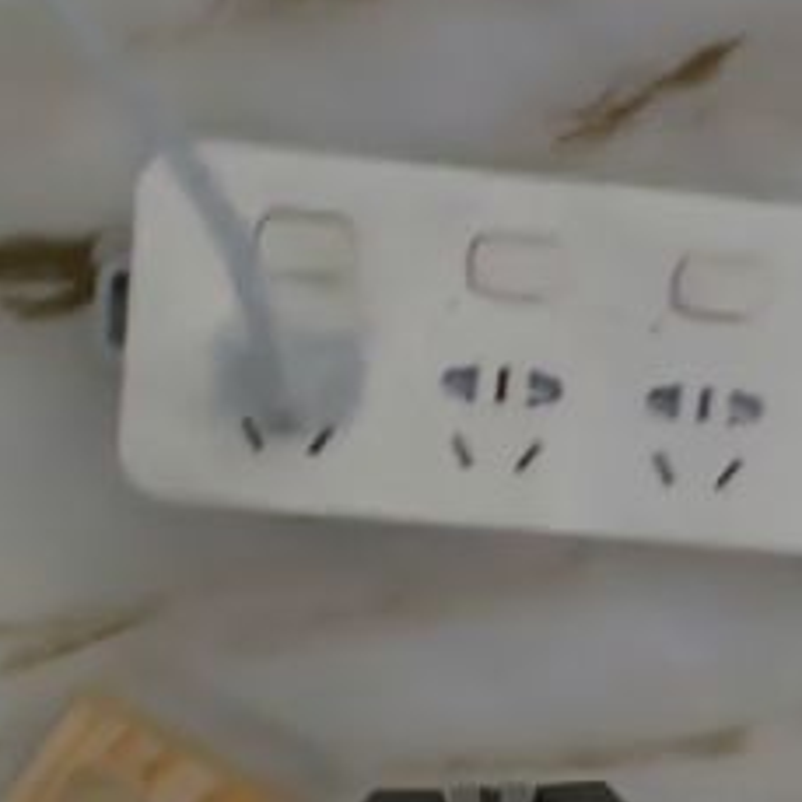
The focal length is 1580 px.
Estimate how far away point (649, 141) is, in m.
0.34
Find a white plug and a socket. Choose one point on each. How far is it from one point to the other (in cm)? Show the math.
White plug: pixel (257, 397), depth ≈ 31.9 cm
Socket: pixel (639, 404), depth ≈ 32.4 cm
Gap across the image ≈ 7.8 cm
Depth gap = 32.4 - 31.9 = 0.5 cm
Distance = √(gap across the image² + depth gap²) = √(7.8² + 0.5²) = 7.8 cm
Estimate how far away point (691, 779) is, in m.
0.37
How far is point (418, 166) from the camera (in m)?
0.34
